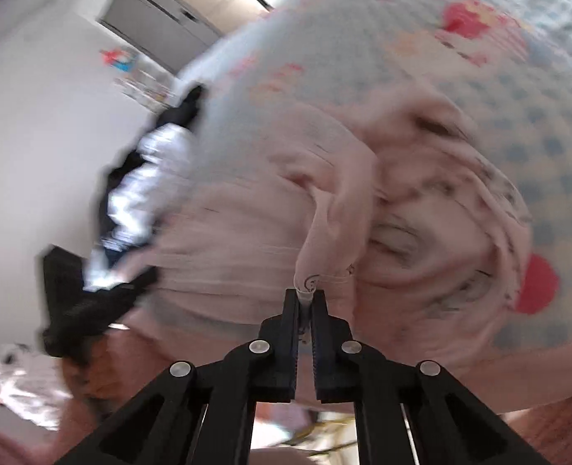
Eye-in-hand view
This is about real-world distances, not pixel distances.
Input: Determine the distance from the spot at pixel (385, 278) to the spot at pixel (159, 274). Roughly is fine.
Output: Roughly 22 centimetres.
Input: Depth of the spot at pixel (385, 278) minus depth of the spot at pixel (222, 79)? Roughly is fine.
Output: Depth difference is -55 centimetres.
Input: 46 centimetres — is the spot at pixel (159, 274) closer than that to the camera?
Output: yes
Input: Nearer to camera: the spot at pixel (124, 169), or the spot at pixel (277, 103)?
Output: the spot at pixel (277, 103)
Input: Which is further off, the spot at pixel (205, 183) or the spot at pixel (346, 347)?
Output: the spot at pixel (205, 183)
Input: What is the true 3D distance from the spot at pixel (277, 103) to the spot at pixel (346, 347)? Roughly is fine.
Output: It's about 35 centimetres.
